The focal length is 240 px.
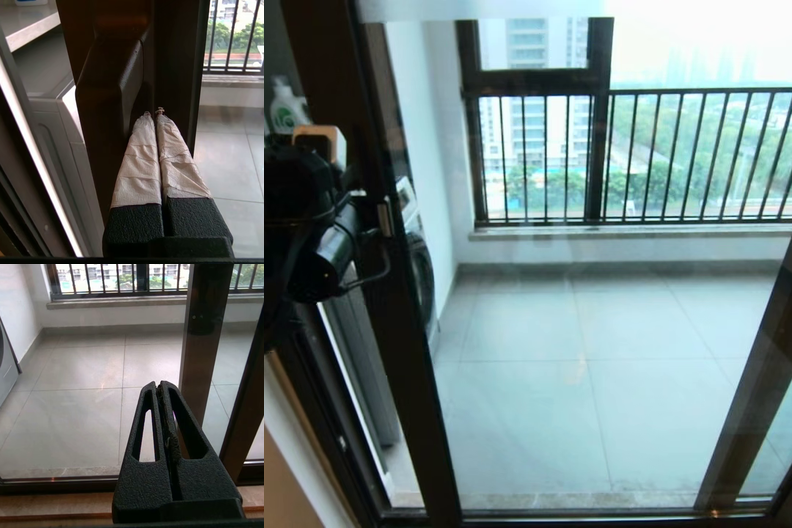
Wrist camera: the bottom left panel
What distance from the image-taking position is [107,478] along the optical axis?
93.3cm

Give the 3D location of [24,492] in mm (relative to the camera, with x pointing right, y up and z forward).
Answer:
(-457, -410, 1008)

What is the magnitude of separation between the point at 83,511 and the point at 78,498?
0.216 ft

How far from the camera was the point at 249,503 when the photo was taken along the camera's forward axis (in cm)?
91.1

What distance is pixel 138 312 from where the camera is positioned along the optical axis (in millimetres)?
2031

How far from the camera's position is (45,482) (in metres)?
0.975

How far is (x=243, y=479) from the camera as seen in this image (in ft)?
3.059

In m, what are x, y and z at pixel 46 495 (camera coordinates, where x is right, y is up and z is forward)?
(-0.351, -0.407, 0.974)

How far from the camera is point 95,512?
883 mm

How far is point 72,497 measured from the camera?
3.130 ft

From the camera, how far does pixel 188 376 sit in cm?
63.6

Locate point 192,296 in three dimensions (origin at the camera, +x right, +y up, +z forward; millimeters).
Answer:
(130, 211, 495)

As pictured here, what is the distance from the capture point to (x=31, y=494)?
99.5cm

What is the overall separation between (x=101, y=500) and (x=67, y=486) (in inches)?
5.90
